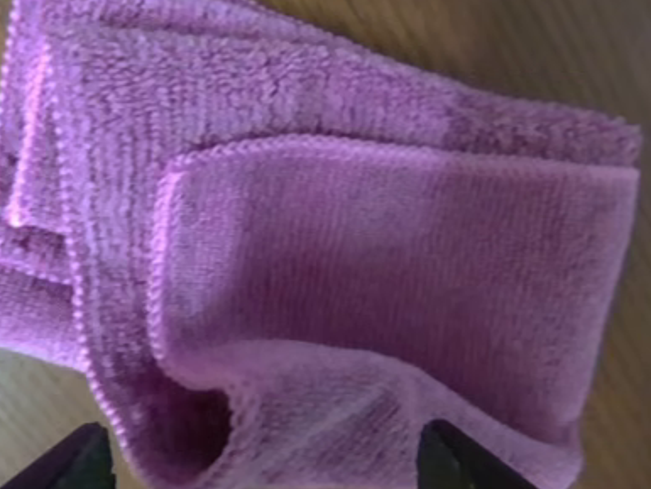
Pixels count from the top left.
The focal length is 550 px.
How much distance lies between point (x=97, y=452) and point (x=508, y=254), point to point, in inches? Close to 4.4in.
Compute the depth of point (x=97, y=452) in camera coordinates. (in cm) Maybe 8.2cm.
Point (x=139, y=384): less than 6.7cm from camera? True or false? false
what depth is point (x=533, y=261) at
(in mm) Somewhere near 150mm.
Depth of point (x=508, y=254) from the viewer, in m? Its depth is about 0.149m.
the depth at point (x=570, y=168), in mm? 146mm or so.
